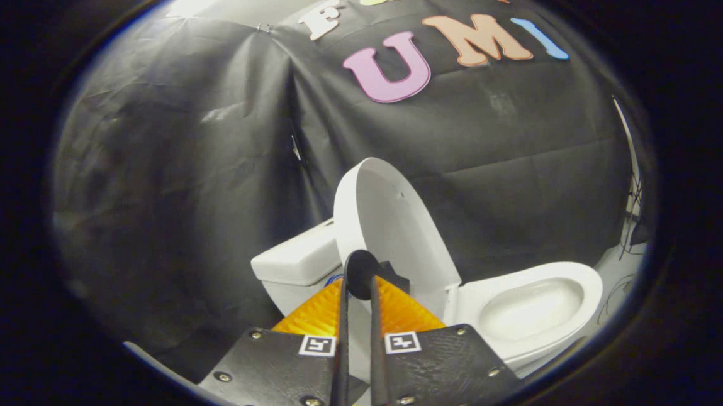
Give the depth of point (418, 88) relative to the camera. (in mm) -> About 595 millimeters from the camera.
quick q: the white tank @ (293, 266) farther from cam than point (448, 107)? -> no
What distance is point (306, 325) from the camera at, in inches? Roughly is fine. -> Roughly 3 inches from the viewpoint.
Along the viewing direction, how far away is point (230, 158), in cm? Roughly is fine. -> Roughly 48 centimeters.
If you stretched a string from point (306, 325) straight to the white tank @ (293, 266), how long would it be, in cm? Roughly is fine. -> The distance is about 11 centimeters.
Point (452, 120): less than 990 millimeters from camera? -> yes
